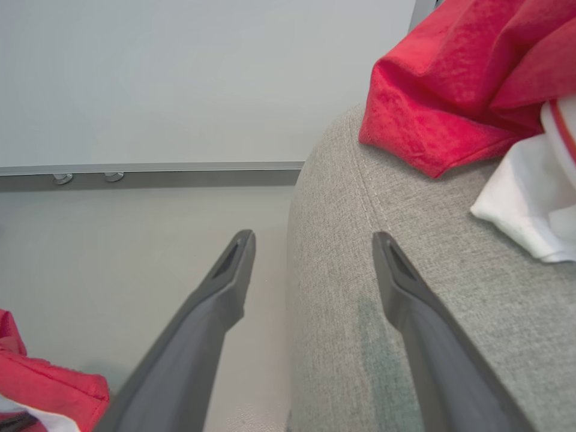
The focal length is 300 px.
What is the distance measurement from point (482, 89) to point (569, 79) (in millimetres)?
48

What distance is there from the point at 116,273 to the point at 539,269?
560 mm

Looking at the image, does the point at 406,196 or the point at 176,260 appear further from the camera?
the point at 176,260

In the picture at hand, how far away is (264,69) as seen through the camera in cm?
46.7

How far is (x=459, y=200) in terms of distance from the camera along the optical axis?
13.9 cm

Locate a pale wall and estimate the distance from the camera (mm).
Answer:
(158, 72), 462 mm

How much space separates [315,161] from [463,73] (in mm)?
122

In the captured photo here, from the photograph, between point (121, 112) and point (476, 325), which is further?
point (121, 112)

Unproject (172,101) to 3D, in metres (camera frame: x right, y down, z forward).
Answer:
(-0.192, -0.192, 0.496)

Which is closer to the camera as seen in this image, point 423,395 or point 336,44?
point 423,395

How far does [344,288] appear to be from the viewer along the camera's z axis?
150 millimetres

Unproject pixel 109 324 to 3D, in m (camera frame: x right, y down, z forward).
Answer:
(-0.266, 0.162, 0.447)

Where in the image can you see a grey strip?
(99, 176)

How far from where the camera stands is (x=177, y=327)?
0.227ft

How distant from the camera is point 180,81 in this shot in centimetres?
47.4

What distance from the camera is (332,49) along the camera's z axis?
45.0 centimetres

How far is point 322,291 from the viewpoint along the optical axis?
6.54 inches

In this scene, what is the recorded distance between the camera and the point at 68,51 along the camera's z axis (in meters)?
0.431

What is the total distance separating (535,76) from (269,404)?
418 millimetres
